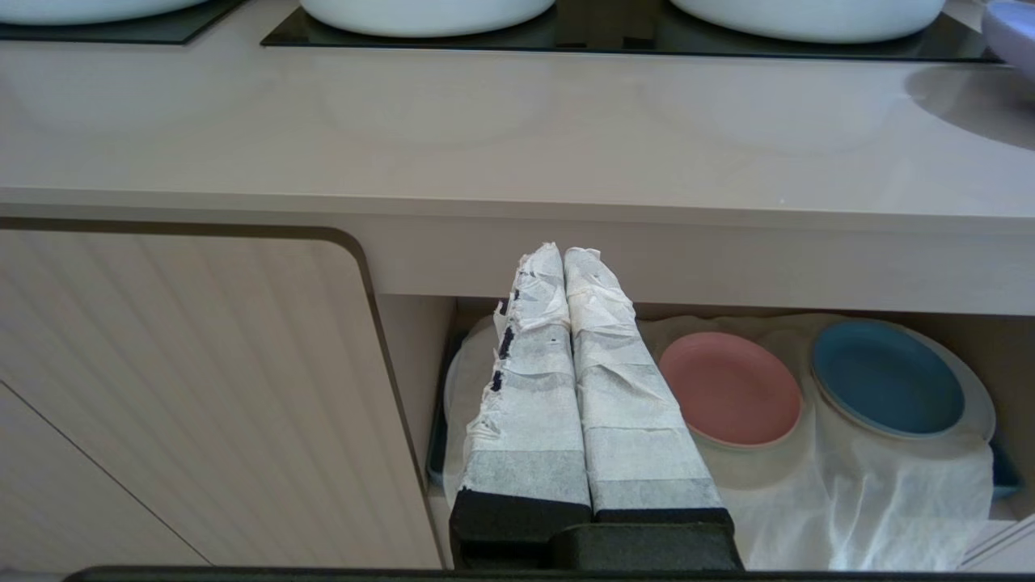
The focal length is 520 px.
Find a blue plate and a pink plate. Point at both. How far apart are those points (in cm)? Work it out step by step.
Blue plate: pixel (885, 378), depth ~ 75.9 cm
Pink plate: pixel (731, 389), depth ~ 75.9 cm
Difference across the image ~ 22.7 cm
Depth difference = 75.9 - 75.9 = 0.0 cm
Straight-line distance = sqrt(difference across the image**2 + depth difference**2) = sqrt(22.7**2 + 0.0**2) = 22.7 cm
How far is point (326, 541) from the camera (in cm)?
80.1
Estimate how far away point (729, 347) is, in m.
0.800
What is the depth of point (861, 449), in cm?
69.3
